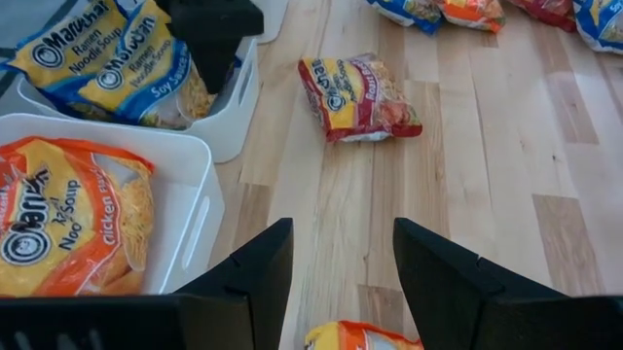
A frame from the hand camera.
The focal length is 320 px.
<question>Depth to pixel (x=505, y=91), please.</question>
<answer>Roughly 39.8 cm.</answer>
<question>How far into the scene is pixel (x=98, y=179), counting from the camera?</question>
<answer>About 24.9 cm from the camera.</answer>
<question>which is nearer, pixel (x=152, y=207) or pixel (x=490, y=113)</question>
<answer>Pretty sure it's pixel (x=152, y=207).</answer>
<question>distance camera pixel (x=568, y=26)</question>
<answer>That's 45.4 cm.</answer>
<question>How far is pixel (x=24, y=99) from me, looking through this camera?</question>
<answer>It's roughly 28.1 cm from the lens.</answer>
